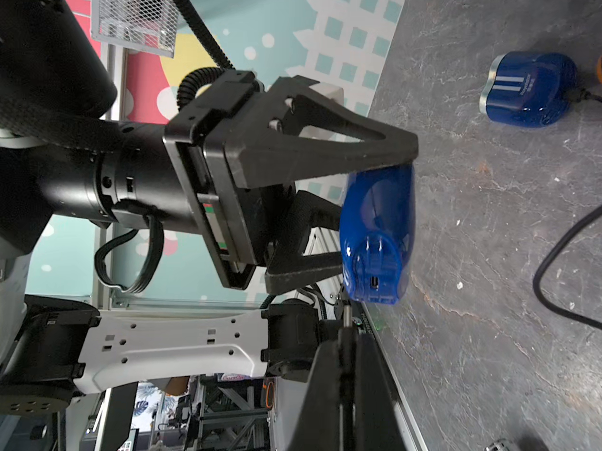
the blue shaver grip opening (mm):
32
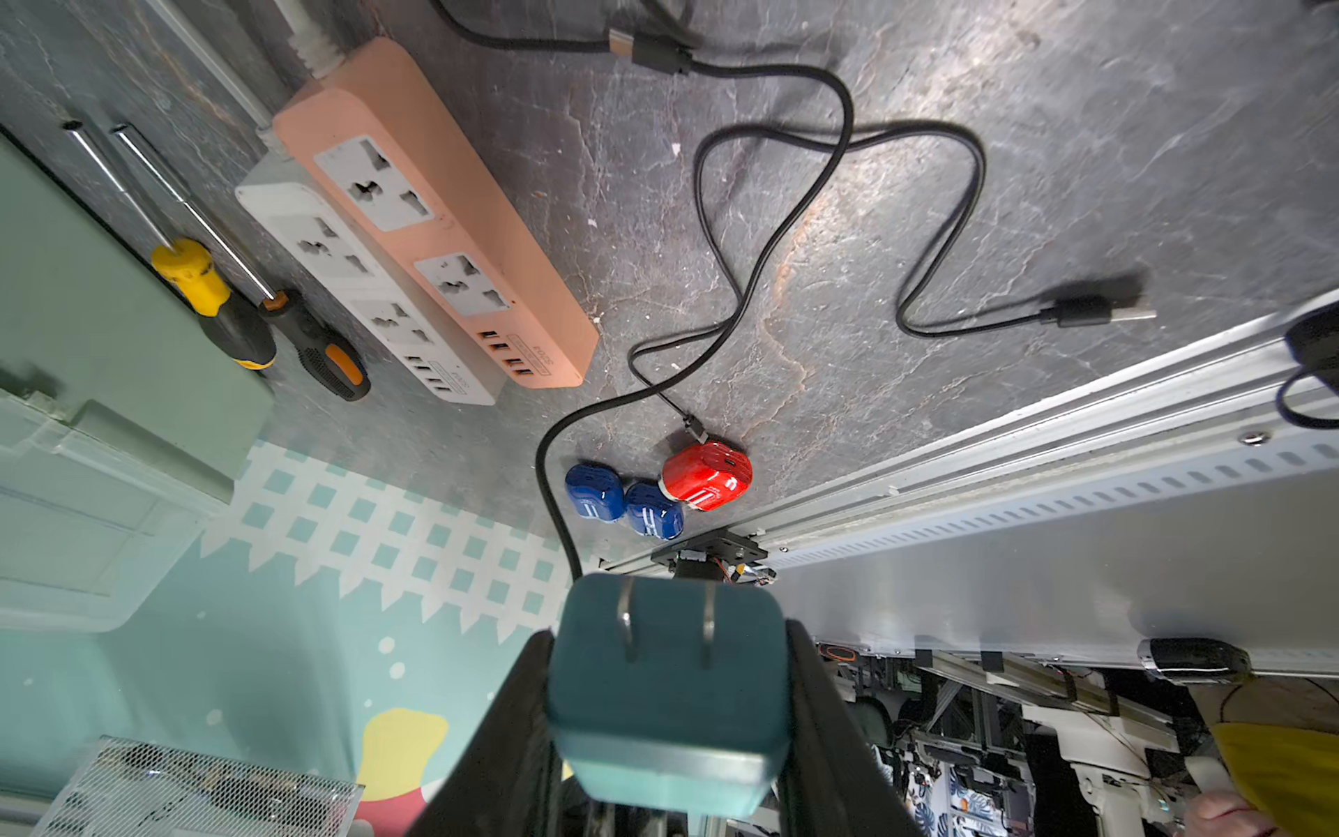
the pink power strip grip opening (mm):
56
